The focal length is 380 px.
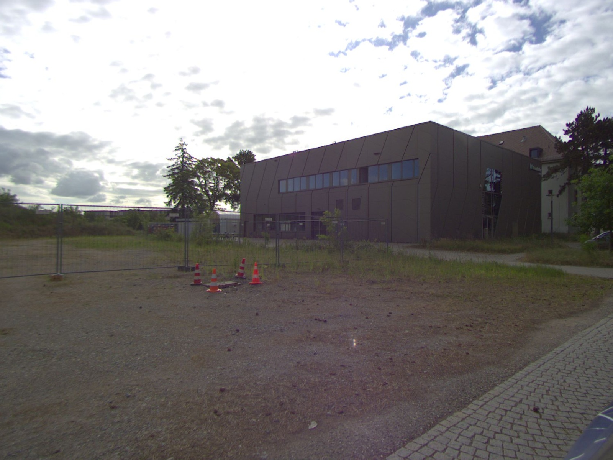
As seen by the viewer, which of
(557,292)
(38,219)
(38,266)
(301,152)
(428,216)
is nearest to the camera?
(557,292)

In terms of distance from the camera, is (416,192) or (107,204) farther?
(416,192)

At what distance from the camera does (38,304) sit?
23.5ft

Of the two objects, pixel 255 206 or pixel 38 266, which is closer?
pixel 38 266

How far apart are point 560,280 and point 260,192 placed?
41.5 metres

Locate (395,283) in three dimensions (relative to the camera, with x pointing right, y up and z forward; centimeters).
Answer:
(237, -137, 1016)

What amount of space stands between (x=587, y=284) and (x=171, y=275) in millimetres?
11695

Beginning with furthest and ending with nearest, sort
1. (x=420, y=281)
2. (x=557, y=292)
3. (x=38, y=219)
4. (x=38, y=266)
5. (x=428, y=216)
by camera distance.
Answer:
1. (x=38, y=219)
2. (x=428, y=216)
3. (x=38, y=266)
4. (x=420, y=281)
5. (x=557, y=292)

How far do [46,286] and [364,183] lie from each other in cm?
3068

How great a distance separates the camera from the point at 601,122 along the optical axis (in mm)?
50387

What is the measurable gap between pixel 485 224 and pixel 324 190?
16.6 meters

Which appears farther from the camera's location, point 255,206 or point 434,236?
point 255,206

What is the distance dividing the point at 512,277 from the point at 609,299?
3.76 metres

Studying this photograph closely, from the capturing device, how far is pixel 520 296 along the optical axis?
28.5 ft

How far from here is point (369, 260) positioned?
15.7 meters

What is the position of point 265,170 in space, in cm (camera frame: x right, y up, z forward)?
(-528, 739, 4919)

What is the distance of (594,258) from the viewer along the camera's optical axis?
17.1 metres

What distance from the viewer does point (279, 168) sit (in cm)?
4676

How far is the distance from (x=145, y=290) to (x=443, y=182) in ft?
96.0

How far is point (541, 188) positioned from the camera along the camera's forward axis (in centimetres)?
4881

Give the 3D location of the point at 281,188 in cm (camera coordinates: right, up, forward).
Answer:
(-317, 519, 4867)

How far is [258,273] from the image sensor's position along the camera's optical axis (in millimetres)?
10971

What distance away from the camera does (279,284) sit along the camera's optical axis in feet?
31.2
